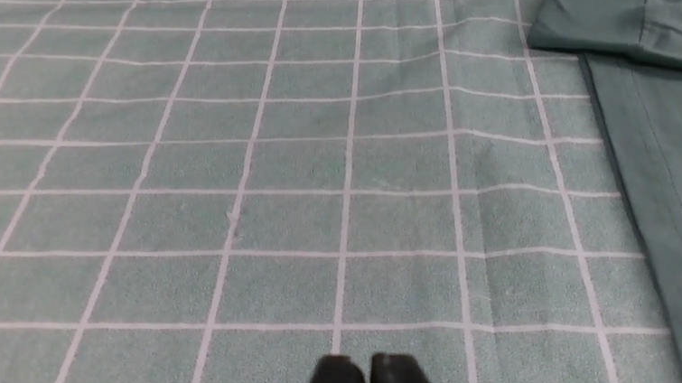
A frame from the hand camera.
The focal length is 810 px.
point (91, 17) observed depth - 51.1cm
point (262, 25) depth (from camera) - 49.3cm
nearest to cam (point (451, 365)|point (80, 4)) - point (451, 365)
point (202, 28) depth - 49.4cm
depth order point (616, 232) vs point (350, 24) - farther - point (350, 24)
line length point (451, 365) to point (80, 4) - 36.4cm
Euclidean distance point (202, 28) to point (616, 232) - 27.8cm
